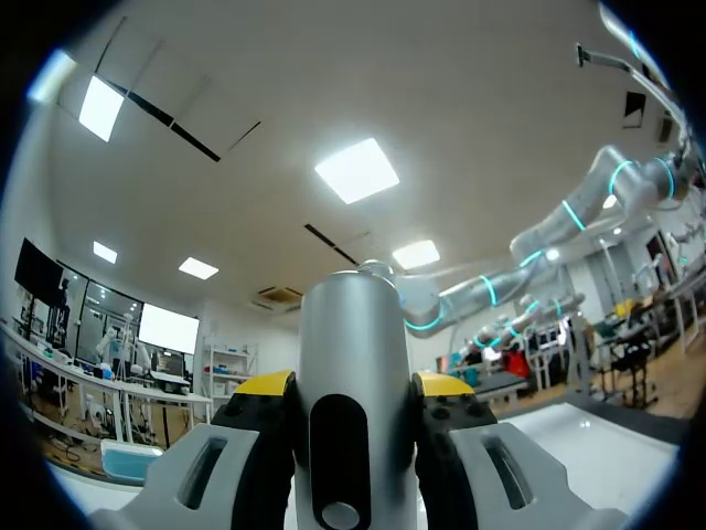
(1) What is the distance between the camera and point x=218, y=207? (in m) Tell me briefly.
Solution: The depth is 2.16 m.
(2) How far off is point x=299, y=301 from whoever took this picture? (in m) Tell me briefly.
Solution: It's 4.73 m away.
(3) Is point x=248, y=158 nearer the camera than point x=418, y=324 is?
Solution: nope
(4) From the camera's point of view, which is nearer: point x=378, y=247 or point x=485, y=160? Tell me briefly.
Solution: Point x=485, y=160, it seems.
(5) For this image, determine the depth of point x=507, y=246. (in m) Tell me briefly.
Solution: Point x=507, y=246 sits about 3.36 m away.
